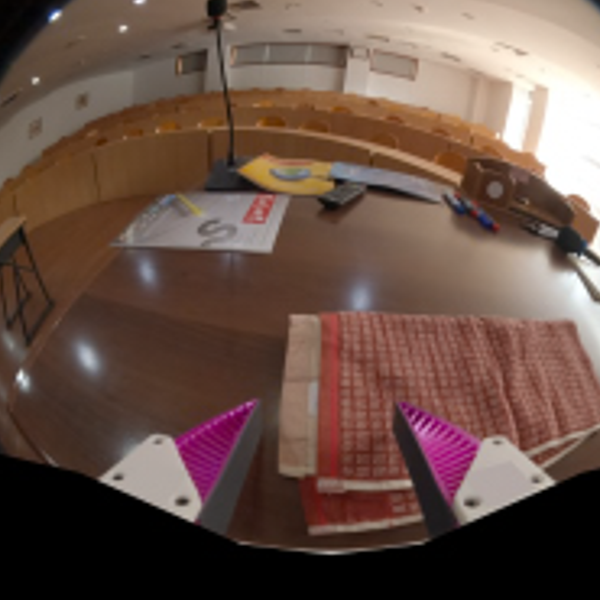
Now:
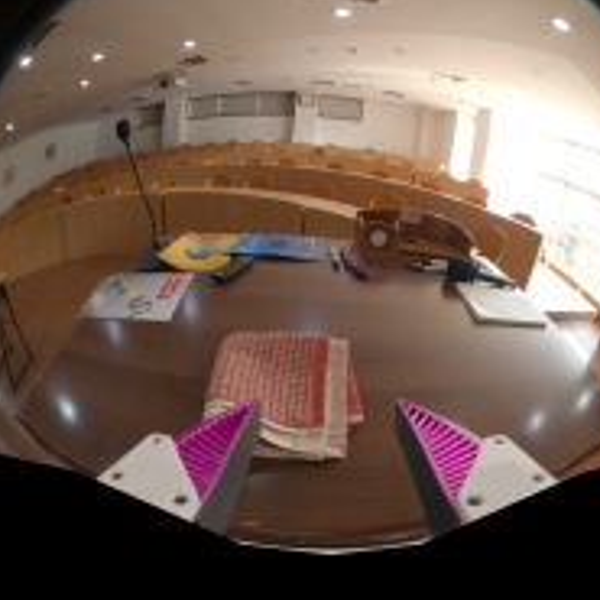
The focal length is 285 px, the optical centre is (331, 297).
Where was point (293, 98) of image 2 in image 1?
[345, 51]
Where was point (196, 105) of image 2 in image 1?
[241, 52]
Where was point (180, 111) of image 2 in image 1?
[224, 58]
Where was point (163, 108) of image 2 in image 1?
[206, 56]
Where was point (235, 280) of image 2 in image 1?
[347, 209]
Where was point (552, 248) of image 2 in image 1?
[598, 237]
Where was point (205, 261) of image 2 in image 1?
[301, 184]
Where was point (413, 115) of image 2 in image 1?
[468, 80]
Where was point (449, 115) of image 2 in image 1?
[504, 86]
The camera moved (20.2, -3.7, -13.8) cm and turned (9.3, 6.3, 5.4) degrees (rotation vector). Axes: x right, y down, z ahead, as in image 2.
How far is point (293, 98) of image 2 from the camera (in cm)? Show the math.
Match in image 1: (345, 51)
Lens distortion: too large to triangulate
Estimated depth ≈ 568.1 cm
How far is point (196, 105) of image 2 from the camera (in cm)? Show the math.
Match in image 1: (241, 52)
Lens distortion: too large to triangulate
Estimated depth ≈ 537.2 cm
